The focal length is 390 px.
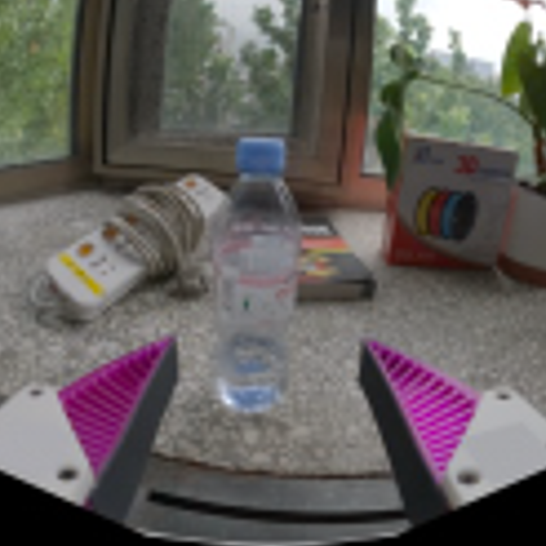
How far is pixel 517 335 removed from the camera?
422 mm

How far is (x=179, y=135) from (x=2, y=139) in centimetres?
43.8

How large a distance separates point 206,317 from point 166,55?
640 mm

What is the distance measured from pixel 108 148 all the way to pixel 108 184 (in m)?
0.116

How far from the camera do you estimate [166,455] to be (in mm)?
259

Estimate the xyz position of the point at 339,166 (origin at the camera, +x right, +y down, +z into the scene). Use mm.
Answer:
(141, -220, 784)

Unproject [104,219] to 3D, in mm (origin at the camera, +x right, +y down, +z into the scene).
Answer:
(-326, -93, 699)

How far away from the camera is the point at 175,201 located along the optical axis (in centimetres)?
49.2

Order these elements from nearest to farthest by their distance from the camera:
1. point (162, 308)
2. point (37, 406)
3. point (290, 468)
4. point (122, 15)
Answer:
point (37, 406)
point (290, 468)
point (162, 308)
point (122, 15)

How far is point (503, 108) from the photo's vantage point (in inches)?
31.84

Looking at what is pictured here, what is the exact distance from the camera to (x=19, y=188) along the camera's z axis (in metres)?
0.757

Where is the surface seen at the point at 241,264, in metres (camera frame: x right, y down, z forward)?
(-0.020, -0.005, 0.253)

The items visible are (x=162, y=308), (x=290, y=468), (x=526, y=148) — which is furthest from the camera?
(x=526, y=148)

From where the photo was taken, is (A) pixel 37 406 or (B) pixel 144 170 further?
(B) pixel 144 170

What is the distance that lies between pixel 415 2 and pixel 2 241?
1008 millimetres

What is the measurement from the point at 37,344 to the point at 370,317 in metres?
0.381

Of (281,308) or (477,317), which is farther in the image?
(477,317)

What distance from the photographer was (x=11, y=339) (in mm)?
336

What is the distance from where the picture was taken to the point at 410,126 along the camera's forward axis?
846 millimetres

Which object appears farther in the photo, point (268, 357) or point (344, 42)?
point (344, 42)

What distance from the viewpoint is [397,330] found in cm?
44.1

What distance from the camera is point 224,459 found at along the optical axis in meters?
0.263

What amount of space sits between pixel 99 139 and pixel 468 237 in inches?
31.07
